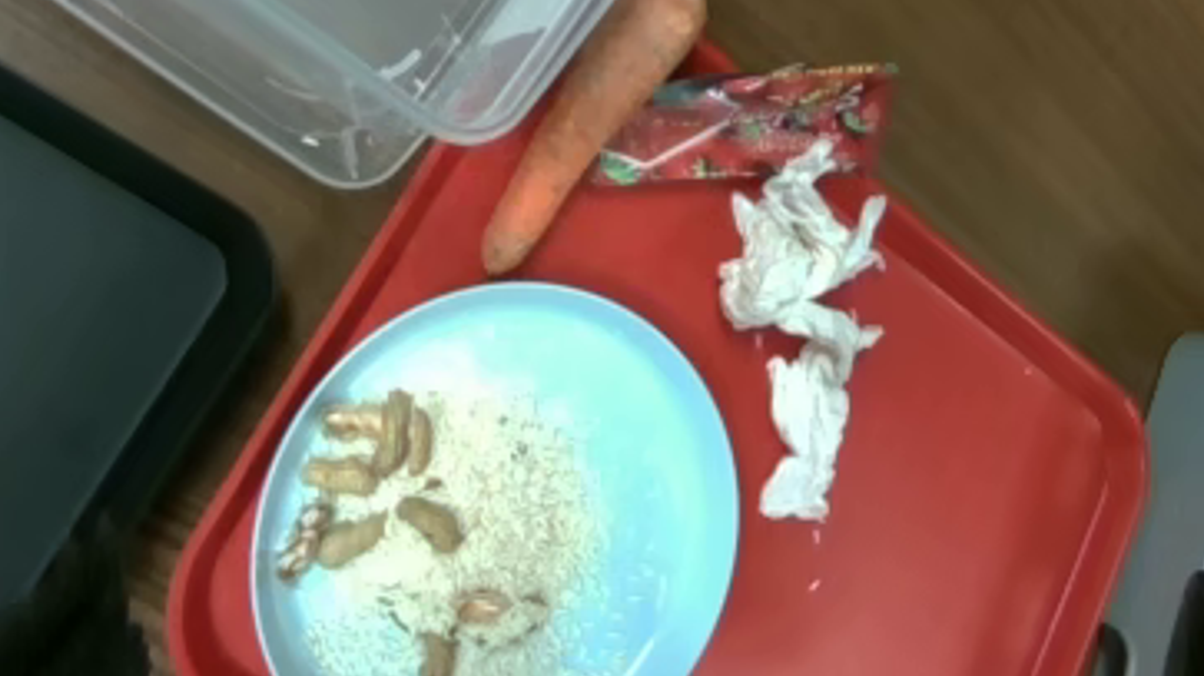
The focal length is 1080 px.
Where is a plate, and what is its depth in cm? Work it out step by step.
Position in the image: (585, 395)
Opposite edges: (253, 543), (734, 543)
Size in pixels = 734 - 253 = 481 px
Real size: about 18.0 cm
Distance = focal length * real size / size in pixels = 1080 * 18.0 / 481 = 40.4 cm
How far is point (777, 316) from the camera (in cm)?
44.1
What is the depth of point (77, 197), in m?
0.336
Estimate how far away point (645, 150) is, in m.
0.425
